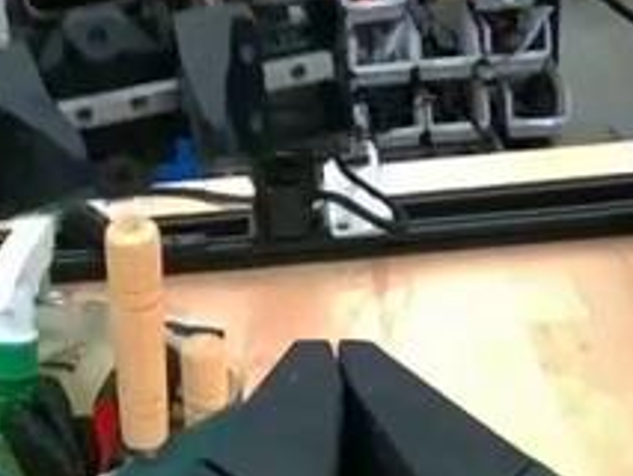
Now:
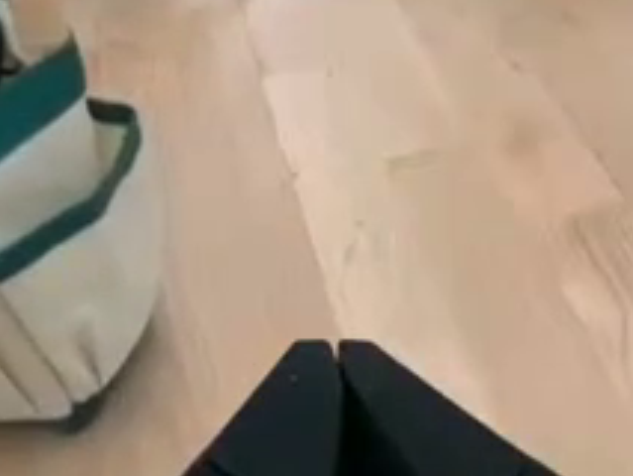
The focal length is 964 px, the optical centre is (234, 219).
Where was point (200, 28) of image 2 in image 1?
hidden
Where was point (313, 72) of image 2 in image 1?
hidden
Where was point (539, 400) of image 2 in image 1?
out of view
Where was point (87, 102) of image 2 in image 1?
hidden
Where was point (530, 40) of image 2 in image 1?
out of view
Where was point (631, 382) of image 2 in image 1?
out of view
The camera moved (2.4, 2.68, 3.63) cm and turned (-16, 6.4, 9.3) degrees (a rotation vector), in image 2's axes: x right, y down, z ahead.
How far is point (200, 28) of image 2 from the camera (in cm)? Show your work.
In image 1: hidden, so can't triangulate
Depth by eye ~ 61.0 cm
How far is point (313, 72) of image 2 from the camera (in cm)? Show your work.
In image 1: hidden, so can't triangulate
Depth by eye ~ 55.0 cm
